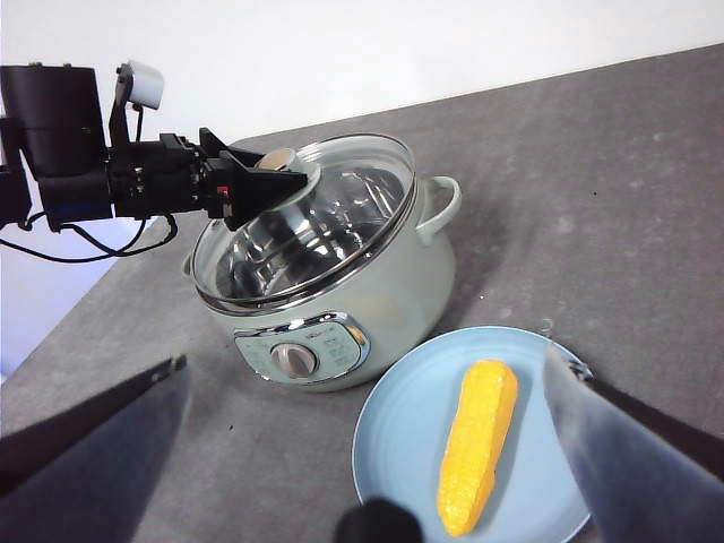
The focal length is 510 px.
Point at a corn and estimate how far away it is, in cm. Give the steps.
Location: (489, 390)
Edge pixels: (448, 441), (499, 454)
Size in pixels = √((499 − 448)² + (454 − 441)²) = 53 px
Actual size ≈ 3.7 cm
Depth = focal length × actual size / size in pixels = 510 × 3.7 / 53 = 35.6 cm
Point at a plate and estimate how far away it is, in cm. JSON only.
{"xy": [536, 506], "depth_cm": 35.4}
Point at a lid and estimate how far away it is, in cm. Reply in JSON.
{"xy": [300, 243], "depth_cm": 58.5}
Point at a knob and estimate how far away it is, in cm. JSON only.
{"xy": [295, 361], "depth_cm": 43.6}
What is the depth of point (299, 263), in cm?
58.6
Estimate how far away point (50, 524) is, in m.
0.079
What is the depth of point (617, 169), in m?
0.569
